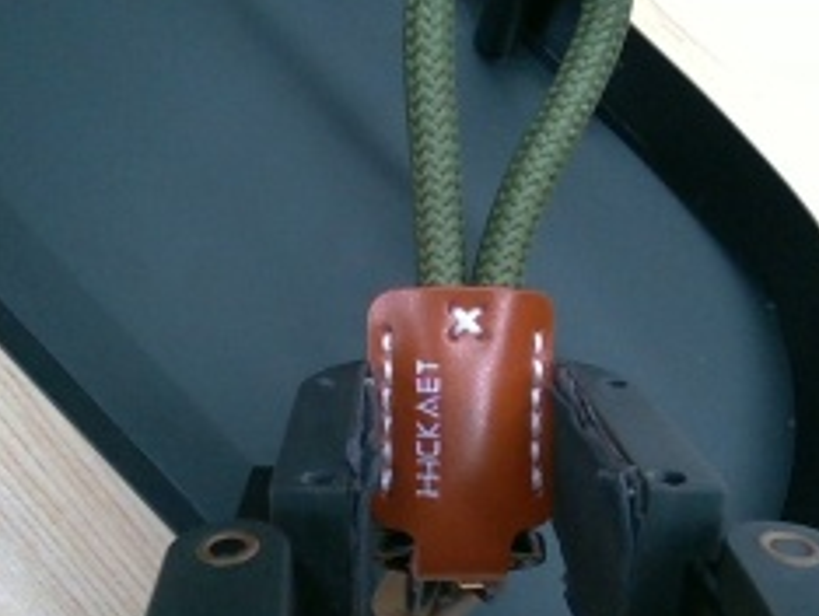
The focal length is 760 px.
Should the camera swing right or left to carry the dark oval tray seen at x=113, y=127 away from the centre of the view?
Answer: right
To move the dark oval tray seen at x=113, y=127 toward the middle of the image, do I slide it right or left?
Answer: right
